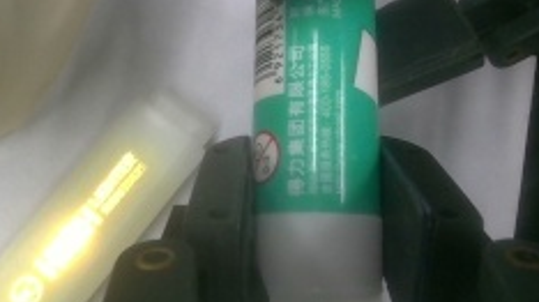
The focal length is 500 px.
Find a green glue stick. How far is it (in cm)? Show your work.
Position in the image: (316, 132)
Endpoints: (254, 167), (378, 165)
Span in pixels = √((378 - 254)² + (167 - 165)²) = 124 px
True span ≈ 2.1 cm
Depth = focal length × true span / span in pixels = 500 × 2.1 / 124 = 8.5 cm
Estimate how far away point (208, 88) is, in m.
0.16
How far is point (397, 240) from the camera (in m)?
0.08
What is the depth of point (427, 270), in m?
0.07
